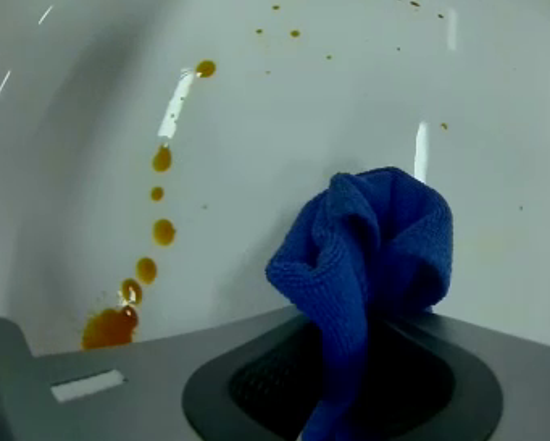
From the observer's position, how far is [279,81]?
0.130m

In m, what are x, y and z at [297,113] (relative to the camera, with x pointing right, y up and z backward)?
(0.011, 0.060, -0.129)

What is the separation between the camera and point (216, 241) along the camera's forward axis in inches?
5.08

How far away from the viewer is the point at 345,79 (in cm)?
12.8

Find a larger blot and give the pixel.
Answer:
(110, 328)

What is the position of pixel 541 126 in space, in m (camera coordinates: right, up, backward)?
(0.224, 0.074, -0.117)

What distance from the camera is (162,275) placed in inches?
5.14

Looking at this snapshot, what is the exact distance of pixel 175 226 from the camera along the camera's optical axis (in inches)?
5.16

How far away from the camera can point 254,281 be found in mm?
127

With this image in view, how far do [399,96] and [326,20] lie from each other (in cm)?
7.6

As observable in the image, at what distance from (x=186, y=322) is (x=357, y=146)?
0.132 metres

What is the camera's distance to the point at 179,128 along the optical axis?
133mm

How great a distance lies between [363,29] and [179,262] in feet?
0.609

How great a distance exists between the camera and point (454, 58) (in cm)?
12.3

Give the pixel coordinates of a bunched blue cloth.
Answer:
(365,264)

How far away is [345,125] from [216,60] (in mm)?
90
